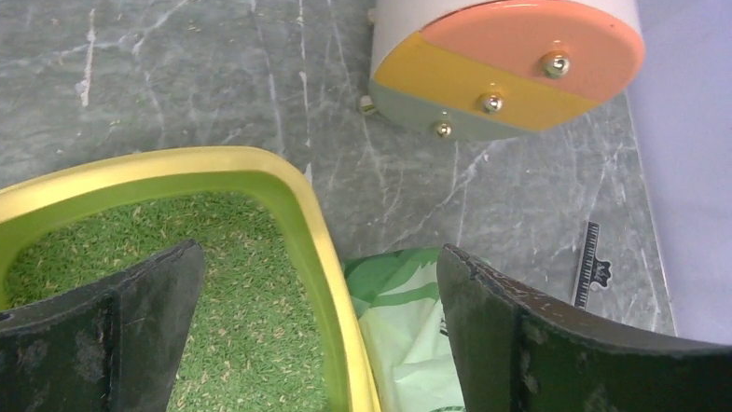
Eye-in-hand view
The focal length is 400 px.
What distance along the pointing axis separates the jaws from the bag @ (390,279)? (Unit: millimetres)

Close to 97 millimetres.

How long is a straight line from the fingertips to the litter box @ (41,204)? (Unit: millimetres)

Around 190 millimetres to the litter box.

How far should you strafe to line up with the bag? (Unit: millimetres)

It's 55 millimetres to the right.

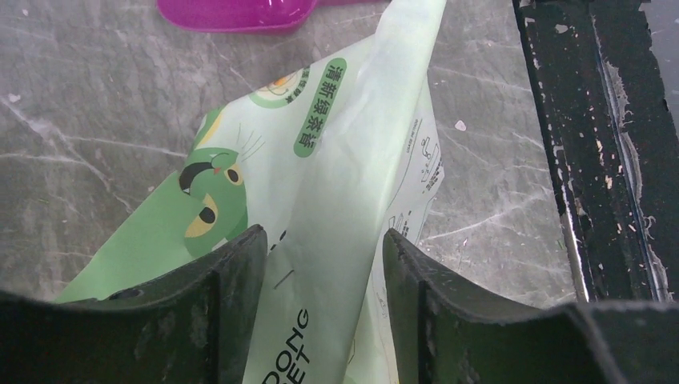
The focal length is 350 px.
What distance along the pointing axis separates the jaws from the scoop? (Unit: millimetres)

Close to 192 millimetres.

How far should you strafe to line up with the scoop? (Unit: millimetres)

It's 78 millimetres to the left.

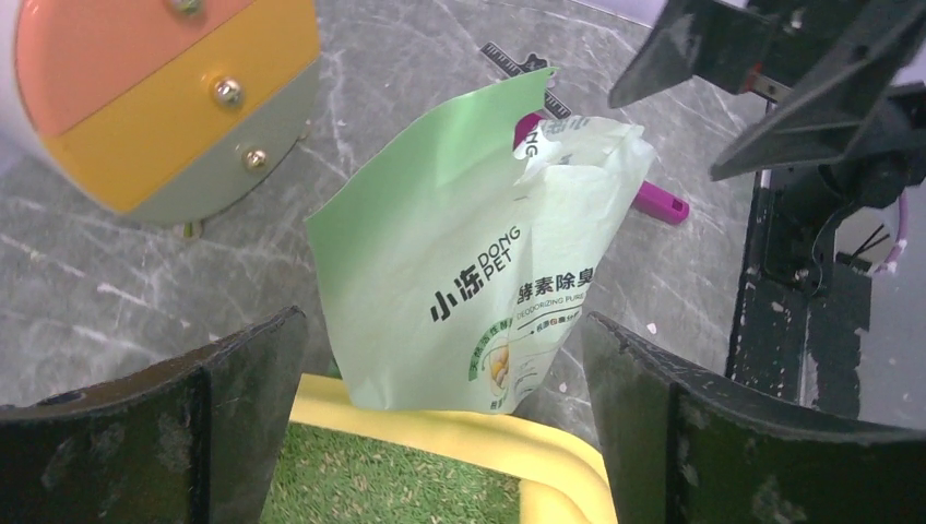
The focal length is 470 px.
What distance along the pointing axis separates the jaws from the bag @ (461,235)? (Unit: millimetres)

Close to 65 millimetres.

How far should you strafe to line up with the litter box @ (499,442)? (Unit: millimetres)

It's 29 millimetres to the right.

